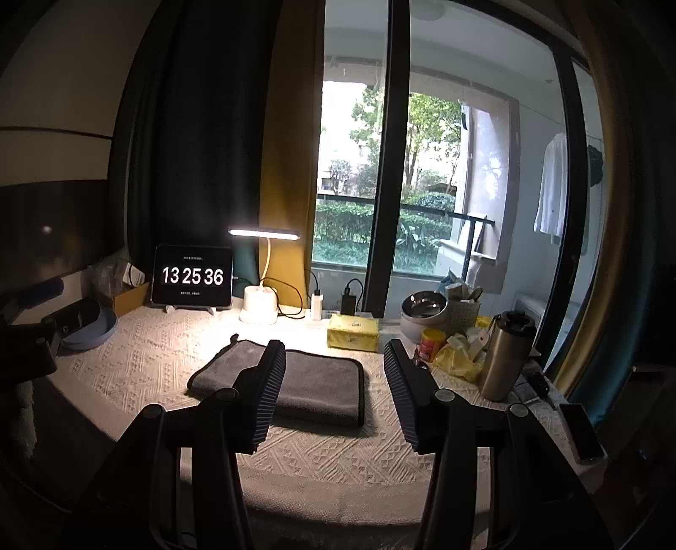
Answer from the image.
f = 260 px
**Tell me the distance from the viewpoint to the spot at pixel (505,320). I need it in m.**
0.392m.

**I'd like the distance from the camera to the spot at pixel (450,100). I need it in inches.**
73.0in.

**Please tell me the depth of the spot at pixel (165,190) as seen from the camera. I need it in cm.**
67.3cm.

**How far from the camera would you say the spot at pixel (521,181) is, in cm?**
185.3cm.

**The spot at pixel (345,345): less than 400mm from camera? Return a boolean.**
False

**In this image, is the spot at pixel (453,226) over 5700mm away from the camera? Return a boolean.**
False

